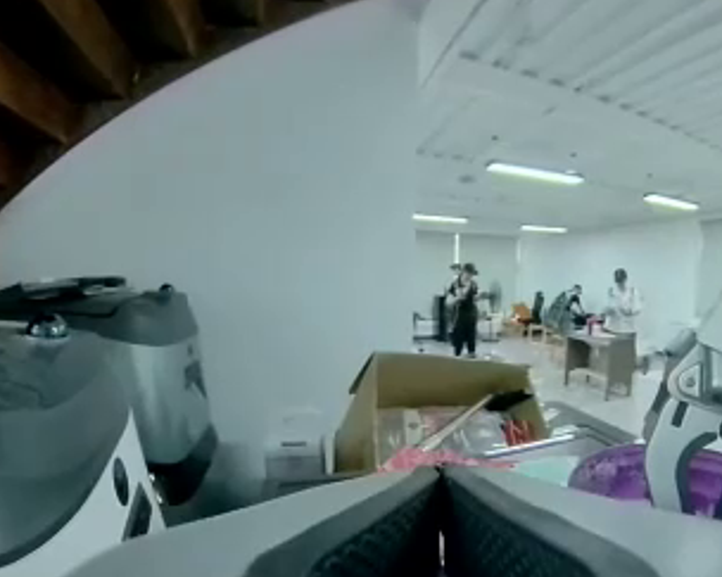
Which lies at a shorter distance from the camera: pixel (699, 224) or pixel (340, 442)? Answer in JSON.
Answer:
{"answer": "pixel (340, 442)"}
Find the difference in distance from the camera, pixel (409, 79) versus pixel (217, 454). Answer in centimetres. Answer in JSON.
Answer:
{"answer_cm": 28}
I want to know how far pixel (409, 79) is from pixel (699, 224). Answer in centimetres. Answer in JSON.
Answer:
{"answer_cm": 508}
Find which of pixel (383, 229) and pixel (414, 411) lies farther from the camera. Answer in JSON.
Answer:
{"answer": "pixel (383, 229)"}
